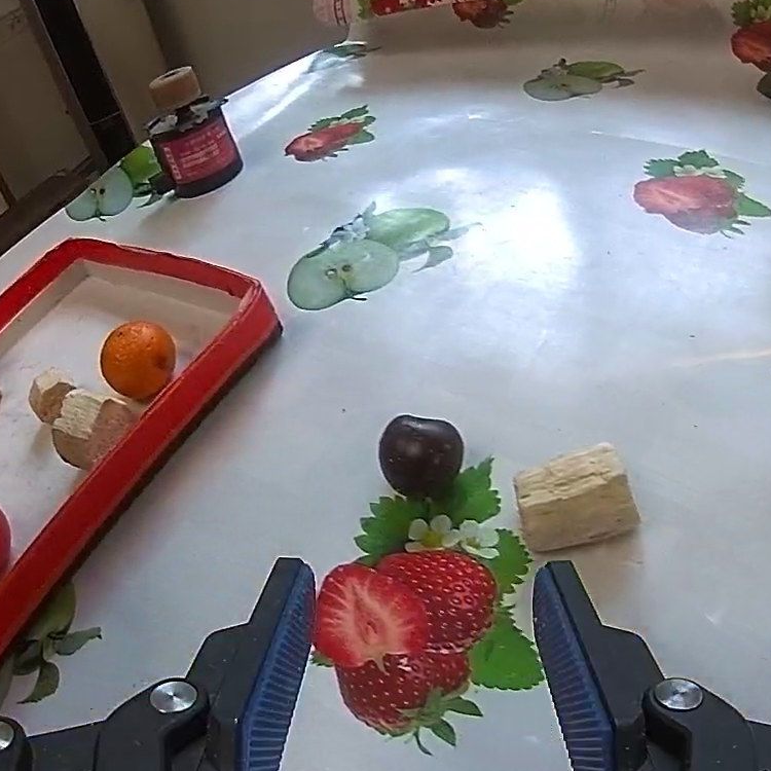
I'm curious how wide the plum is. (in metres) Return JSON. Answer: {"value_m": 0.028}
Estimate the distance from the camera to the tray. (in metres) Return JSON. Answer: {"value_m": 0.202}
